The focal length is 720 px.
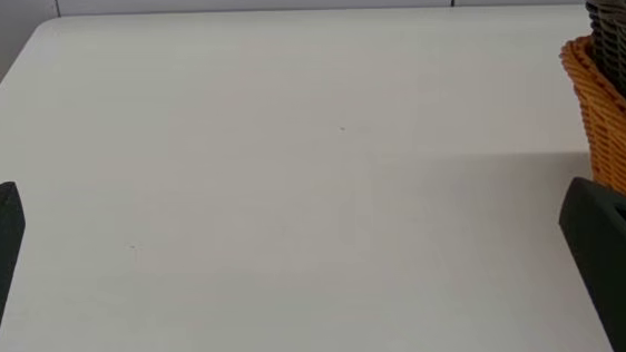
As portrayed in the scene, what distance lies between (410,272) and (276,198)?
108 mm

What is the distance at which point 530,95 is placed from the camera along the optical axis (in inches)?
23.75

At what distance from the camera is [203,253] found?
437 millimetres

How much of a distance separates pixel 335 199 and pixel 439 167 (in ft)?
0.28

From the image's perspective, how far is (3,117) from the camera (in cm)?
56.9

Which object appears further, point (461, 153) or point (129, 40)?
point (129, 40)

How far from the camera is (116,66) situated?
0.64m

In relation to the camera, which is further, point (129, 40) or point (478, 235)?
point (129, 40)

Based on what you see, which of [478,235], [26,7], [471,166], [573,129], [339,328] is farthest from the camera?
[26,7]

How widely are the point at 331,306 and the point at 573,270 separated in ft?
0.48

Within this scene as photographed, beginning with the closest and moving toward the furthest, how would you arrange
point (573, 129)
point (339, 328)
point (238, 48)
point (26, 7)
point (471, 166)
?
point (339, 328) → point (471, 166) → point (573, 129) → point (238, 48) → point (26, 7)

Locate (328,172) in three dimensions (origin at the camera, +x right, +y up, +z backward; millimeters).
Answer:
(9, 2, -509)

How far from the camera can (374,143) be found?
0.54m

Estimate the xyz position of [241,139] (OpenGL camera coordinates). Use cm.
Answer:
(-5.5, 2.7, -54.2)

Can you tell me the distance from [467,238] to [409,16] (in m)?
0.34

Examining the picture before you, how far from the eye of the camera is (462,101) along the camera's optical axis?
0.59 meters

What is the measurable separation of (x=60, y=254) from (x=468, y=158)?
288 mm

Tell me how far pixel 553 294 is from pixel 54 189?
329 millimetres

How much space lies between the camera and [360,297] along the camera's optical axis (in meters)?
0.41

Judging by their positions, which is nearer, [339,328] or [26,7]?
[339,328]

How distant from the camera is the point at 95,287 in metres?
0.41

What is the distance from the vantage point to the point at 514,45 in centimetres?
67.8

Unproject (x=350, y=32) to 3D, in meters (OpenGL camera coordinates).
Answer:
(0.034, 0.135, -0.700)
